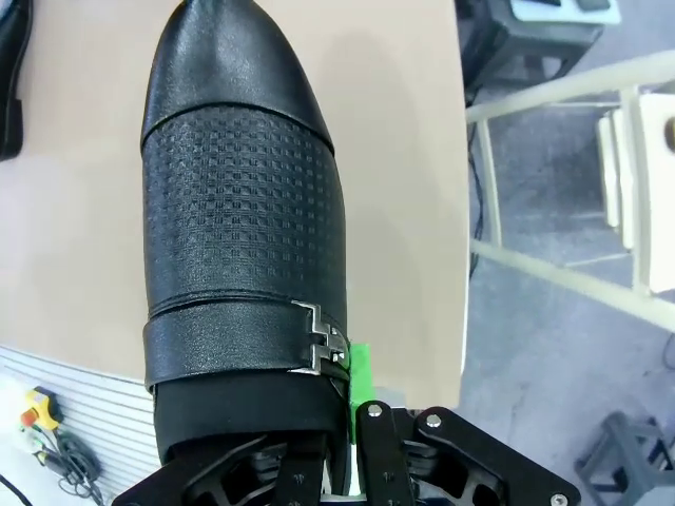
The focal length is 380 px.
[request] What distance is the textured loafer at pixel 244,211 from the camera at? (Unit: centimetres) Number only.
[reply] 11.3
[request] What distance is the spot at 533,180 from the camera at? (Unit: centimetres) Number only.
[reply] 107.0
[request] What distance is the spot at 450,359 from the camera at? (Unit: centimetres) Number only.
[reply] 31.8
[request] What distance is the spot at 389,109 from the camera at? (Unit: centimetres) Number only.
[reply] 27.6
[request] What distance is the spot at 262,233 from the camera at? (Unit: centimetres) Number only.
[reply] 11.4
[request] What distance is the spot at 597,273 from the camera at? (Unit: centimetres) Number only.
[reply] 108.6
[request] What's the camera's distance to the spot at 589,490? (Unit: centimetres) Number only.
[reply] 112.7
